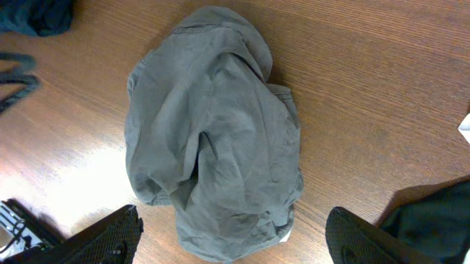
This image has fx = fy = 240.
pointing at the black cloth @ <428, 223>: required horizontal and vertical move
(A) left 23 centimetres; up 14 centimetres (B) right 23 centimetres; up 14 centimetres (C) left 23 centimetres; down 14 centimetres (D) right 23 centimetres; down 14 centimetres
Answer:
D
How should I move, left or right, to get my gripper in line with the grey cloth @ <213, 129>?
(A) left (B) right
Answer:
A
Tell me how much farther the gripper must advance to line up with the black cloth @ <428, 223>.
(A) 26 centimetres (B) 49 centimetres (C) 14 centimetres
Answer:
C
How far is the grey cloth @ <213, 129> beyond where the jaws currently end, along the gripper axis?
(A) 28 centimetres (B) 50 centimetres (C) 16 centimetres (D) 87 centimetres
Answer:
C
